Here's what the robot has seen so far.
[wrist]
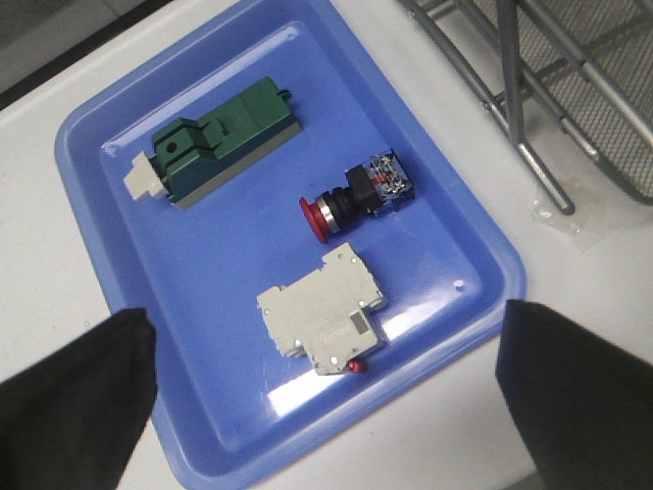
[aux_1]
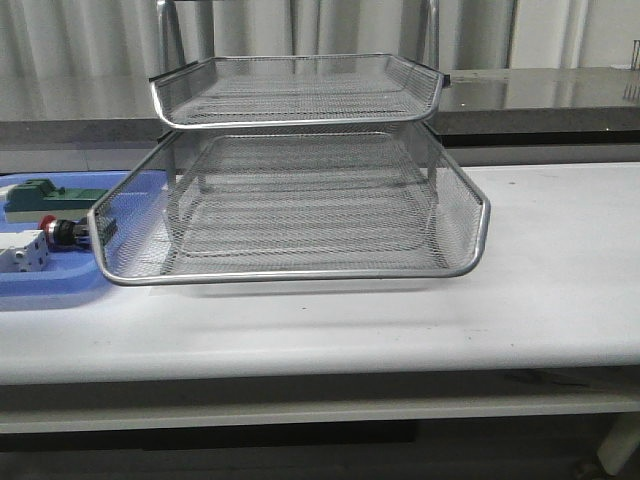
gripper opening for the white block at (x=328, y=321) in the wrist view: 0.074 m
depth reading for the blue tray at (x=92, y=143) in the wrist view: 0.423 m
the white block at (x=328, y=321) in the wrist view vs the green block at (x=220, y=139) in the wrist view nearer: The white block
